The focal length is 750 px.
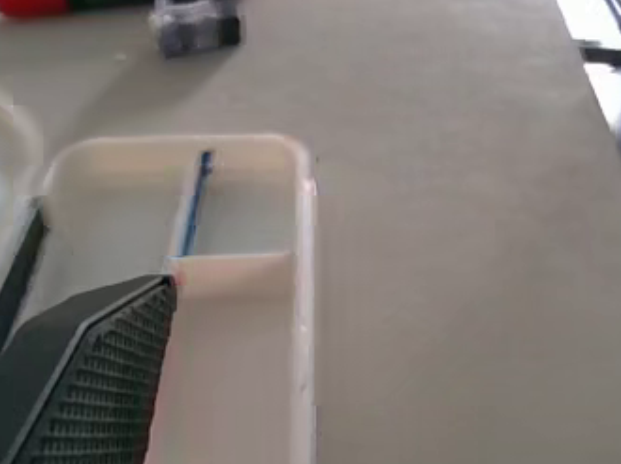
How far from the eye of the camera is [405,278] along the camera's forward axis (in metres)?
0.235

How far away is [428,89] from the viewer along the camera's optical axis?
1.047 feet

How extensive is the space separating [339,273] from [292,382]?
4.6cm

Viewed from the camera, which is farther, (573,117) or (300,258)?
(573,117)

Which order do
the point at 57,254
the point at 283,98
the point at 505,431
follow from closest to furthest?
the point at 505,431 → the point at 57,254 → the point at 283,98

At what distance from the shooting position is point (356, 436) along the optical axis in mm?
191

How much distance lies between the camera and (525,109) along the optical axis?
12.04 inches

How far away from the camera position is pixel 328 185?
27.1 centimetres

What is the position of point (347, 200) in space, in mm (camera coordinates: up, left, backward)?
(11, -13, -264)

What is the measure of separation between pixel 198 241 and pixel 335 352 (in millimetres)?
61

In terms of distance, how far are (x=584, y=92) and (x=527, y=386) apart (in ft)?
0.537

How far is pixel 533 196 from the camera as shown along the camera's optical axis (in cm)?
26.4

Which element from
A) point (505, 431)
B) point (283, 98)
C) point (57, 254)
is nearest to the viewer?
point (505, 431)

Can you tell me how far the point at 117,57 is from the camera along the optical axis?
34.5 centimetres

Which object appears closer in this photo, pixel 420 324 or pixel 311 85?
pixel 420 324

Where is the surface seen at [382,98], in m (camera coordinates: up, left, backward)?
(0.057, -0.031, -0.315)

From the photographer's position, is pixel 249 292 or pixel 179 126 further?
pixel 179 126

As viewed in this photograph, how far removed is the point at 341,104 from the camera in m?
0.312

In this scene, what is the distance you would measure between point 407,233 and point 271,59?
131 mm

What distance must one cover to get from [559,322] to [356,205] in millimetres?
81

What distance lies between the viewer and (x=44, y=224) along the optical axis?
0.251m

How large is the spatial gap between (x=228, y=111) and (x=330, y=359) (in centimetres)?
13.7

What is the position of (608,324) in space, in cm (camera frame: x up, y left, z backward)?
(-2.8, -9.0, -21.7)
